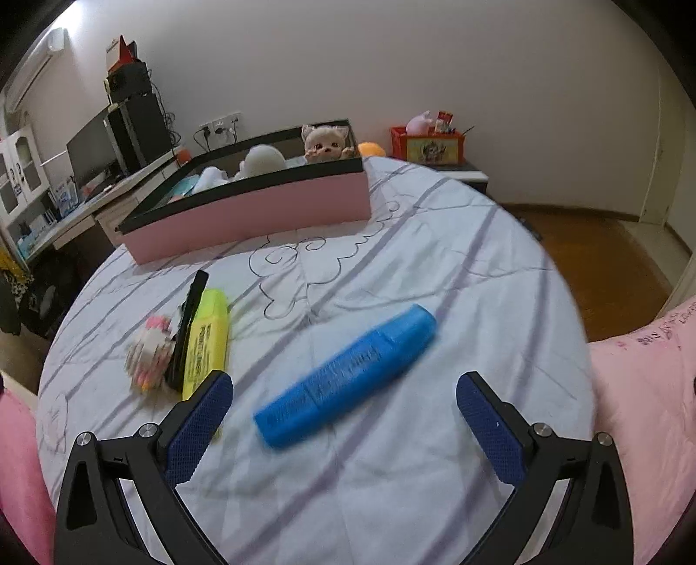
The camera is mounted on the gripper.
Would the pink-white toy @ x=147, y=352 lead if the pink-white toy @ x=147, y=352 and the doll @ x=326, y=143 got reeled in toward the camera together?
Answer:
yes
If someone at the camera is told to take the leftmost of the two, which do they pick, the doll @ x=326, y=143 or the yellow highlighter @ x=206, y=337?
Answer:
the yellow highlighter
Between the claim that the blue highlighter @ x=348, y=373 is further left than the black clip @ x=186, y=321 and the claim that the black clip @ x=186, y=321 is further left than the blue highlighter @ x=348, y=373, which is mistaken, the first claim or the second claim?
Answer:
the first claim
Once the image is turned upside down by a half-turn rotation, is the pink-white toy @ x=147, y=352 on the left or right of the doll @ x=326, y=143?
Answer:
right
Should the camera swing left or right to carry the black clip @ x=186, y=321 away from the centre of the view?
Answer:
right
